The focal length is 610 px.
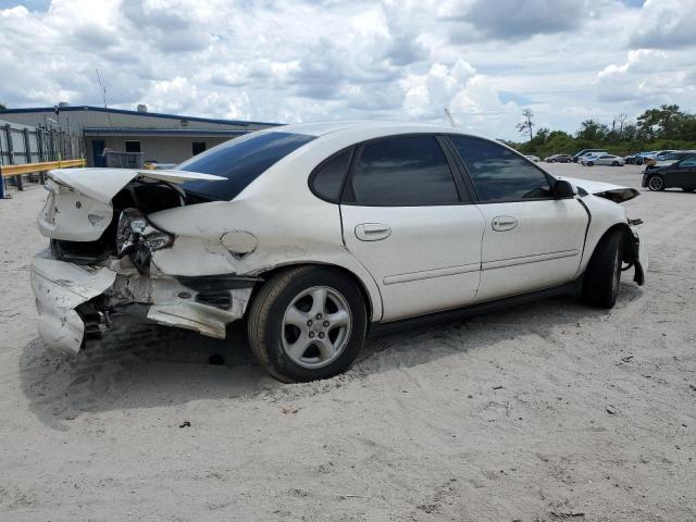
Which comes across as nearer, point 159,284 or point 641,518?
point 641,518

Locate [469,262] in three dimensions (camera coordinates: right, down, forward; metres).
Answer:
(0.84, 0.01, 4.24)

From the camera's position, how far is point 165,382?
3.77m

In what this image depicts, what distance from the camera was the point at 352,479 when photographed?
8.97 feet

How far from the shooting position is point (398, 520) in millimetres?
2455

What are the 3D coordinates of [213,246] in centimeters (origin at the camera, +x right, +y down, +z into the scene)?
(-74, -8, 338)

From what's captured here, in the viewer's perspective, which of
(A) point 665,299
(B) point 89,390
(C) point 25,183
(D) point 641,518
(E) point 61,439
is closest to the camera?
(D) point 641,518

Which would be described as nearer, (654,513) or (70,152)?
(654,513)

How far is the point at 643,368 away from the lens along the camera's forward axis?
4.09 meters

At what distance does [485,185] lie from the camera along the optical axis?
14.6ft

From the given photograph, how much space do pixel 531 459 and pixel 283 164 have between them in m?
2.13

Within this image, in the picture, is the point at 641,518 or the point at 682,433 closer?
the point at 641,518

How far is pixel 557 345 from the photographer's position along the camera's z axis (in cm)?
451

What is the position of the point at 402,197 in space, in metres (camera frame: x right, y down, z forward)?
(0.36, -0.42, 4.01)

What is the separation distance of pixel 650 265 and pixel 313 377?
534 cm

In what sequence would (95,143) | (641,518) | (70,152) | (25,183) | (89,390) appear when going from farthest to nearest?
(95,143) → (70,152) → (25,183) → (89,390) → (641,518)

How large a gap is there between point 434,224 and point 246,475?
2041 mm

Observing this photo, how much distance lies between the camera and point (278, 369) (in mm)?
3551

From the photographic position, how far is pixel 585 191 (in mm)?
5297

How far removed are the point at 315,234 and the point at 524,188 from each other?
199cm

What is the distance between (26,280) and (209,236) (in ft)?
13.2

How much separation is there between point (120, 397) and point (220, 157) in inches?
68.2

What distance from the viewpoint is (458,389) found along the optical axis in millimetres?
3725
